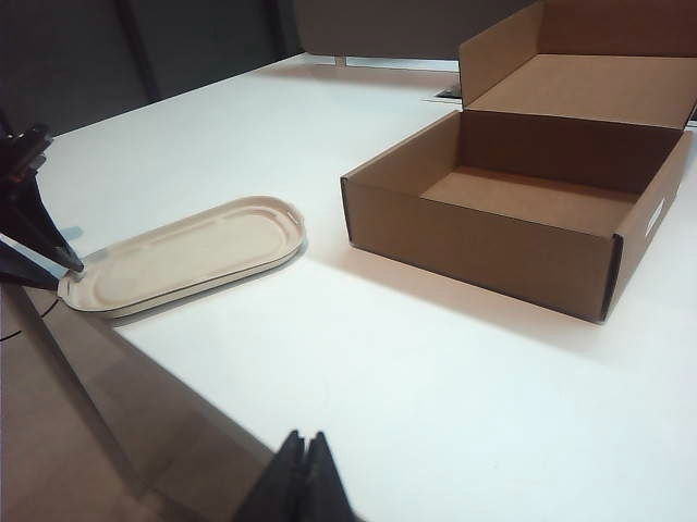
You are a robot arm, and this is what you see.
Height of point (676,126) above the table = 62 millimeters.
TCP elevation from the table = 138 millimeters.
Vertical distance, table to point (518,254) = 37 millimeters.
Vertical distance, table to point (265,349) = 0 millimeters.
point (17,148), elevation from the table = 123 millimeters.
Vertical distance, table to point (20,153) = 119 millimeters.
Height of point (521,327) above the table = 0 millimeters.
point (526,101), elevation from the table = 61 millimeters.
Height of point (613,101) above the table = 62 millimeters.
